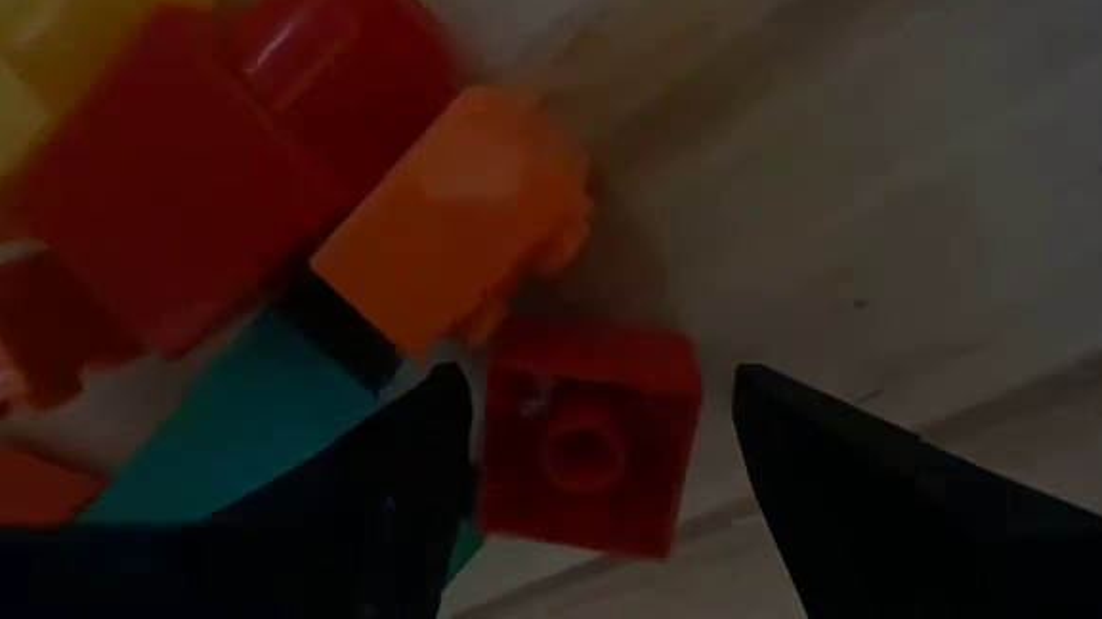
Prompt: For a 7.1 cm opening, is the red block near <593, 405> narrow enough?
Response: Yes.

Prompt: Along the viewing direction, how far away is the red block near <593, 405>? Give it in cm. Number only.
Response: 9.4

Prompt: What is the depth value of the orange block near <468, 220>? Give it in cm. Number only.
Response: 7.7

